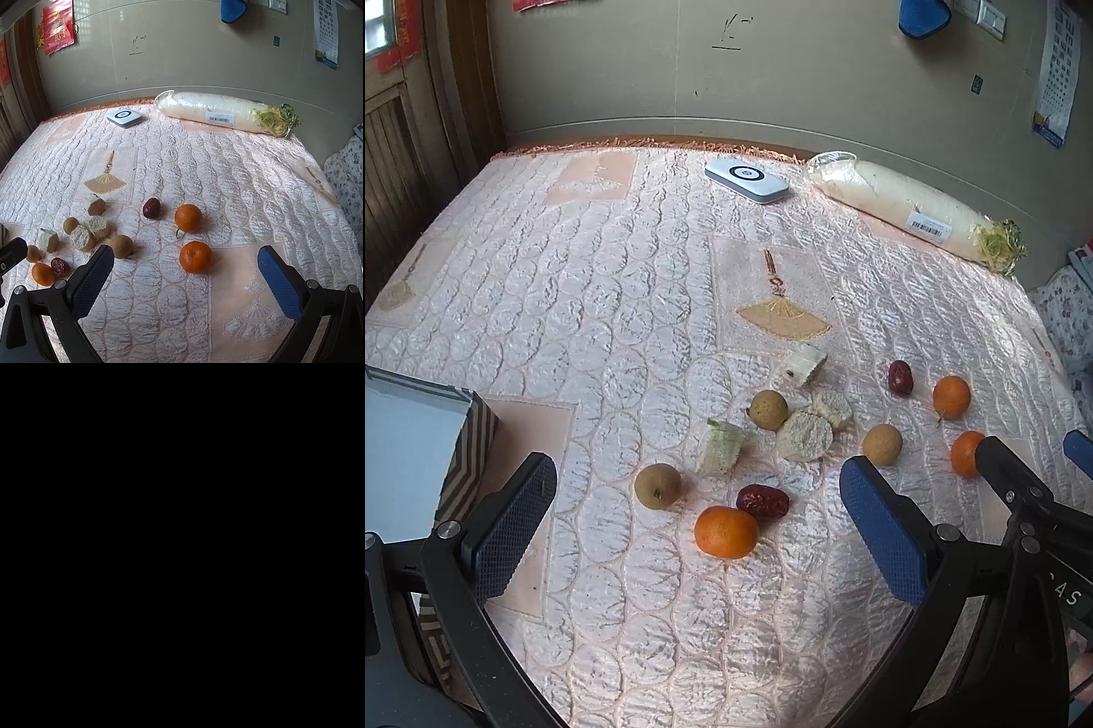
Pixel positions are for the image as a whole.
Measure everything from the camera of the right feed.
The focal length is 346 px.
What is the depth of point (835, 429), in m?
0.199
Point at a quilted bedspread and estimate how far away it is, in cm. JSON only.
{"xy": [602, 291], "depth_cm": 26.5}
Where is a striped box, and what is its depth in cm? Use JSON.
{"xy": [473, 448], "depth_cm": 16.6}
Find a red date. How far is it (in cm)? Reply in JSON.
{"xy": [762, 502], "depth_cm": 17.1}
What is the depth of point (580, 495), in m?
0.180
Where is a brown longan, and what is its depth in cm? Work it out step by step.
Position in the image: (658, 486)
Edge pixels: (643, 468), (673, 504)
Span in pixels = sqrt((673 - 643)**2 + (504 - 468)**2) = 47 px
Physical span ~ 2.4 cm
Distance from the camera = focal length * physical span / span in pixels = 346 * 2.4 / 47 = 17.7 cm
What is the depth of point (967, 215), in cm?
30.0
